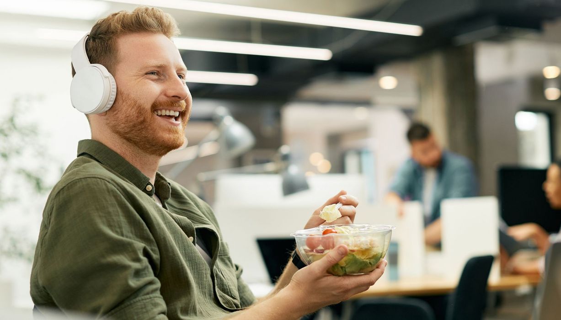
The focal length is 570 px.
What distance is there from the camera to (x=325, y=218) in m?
1.20

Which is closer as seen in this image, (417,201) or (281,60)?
(417,201)

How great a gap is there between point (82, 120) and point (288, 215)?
2164 millimetres

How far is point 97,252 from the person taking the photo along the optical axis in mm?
947

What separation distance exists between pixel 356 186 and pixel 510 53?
5.45 meters

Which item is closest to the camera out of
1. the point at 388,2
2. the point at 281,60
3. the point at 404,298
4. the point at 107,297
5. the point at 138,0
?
the point at 107,297

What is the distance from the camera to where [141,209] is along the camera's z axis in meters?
1.08

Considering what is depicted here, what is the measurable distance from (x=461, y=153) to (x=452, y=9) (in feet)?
5.28

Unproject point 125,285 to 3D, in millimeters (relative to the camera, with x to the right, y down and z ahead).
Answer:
(-254, 205, 934)

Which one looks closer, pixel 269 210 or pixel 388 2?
pixel 269 210

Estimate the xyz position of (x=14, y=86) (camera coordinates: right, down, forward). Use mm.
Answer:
(-2222, -617, 4773)

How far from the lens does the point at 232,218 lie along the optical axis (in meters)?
3.01

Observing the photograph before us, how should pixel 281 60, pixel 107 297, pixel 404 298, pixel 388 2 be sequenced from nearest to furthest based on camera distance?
pixel 107 297 < pixel 404 298 < pixel 388 2 < pixel 281 60

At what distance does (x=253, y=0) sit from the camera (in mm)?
5742

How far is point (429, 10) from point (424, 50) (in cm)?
93

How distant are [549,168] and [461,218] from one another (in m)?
1.01

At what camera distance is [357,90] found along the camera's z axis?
946 cm

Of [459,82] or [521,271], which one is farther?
[459,82]

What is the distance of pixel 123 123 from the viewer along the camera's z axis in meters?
1.19

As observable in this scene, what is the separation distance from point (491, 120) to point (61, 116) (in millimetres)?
6674

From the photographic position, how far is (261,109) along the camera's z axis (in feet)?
29.7

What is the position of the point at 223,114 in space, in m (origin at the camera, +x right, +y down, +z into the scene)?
(-0.40, -0.32, 4.04)

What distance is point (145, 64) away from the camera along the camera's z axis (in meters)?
1.21
